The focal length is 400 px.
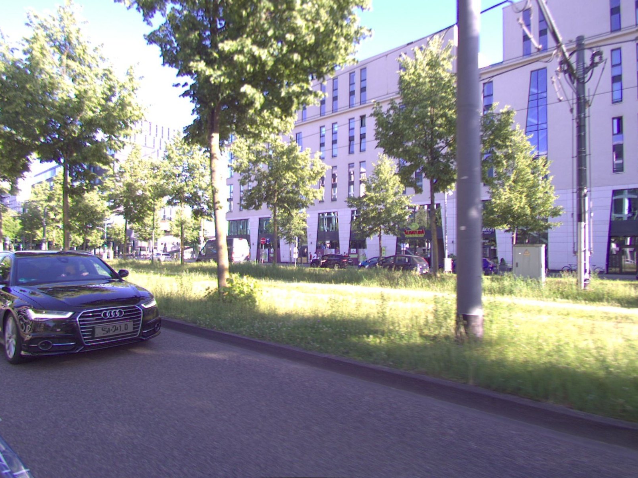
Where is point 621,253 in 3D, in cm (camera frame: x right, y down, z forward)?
(2578, 119, 3485)

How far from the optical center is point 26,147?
1514 centimetres

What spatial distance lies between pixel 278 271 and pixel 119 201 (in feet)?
81.6

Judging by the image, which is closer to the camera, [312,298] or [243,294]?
[243,294]

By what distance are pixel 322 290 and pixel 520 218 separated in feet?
55.4

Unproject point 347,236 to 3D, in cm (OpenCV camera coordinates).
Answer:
(365, -26, 5071)

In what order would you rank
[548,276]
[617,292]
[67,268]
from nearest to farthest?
[67,268], [617,292], [548,276]

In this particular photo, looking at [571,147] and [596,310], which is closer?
[596,310]

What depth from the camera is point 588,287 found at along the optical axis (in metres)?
13.0

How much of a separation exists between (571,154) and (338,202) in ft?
83.7

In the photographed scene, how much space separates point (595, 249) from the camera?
13.6 meters

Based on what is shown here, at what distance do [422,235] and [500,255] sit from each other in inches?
325

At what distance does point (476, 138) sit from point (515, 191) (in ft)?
77.3

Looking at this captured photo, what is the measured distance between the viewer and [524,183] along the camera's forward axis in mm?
26045

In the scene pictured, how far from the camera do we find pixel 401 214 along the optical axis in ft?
108

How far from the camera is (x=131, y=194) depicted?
34188mm

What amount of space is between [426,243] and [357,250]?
26.9 feet

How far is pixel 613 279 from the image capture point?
13577mm

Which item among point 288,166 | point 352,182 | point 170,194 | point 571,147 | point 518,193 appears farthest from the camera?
point 352,182

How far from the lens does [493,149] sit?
1695 cm

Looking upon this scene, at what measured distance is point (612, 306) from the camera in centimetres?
1011

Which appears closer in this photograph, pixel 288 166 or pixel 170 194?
pixel 288 166

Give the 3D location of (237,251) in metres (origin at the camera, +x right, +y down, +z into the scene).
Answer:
(-7.21, 1.11, 34.88)
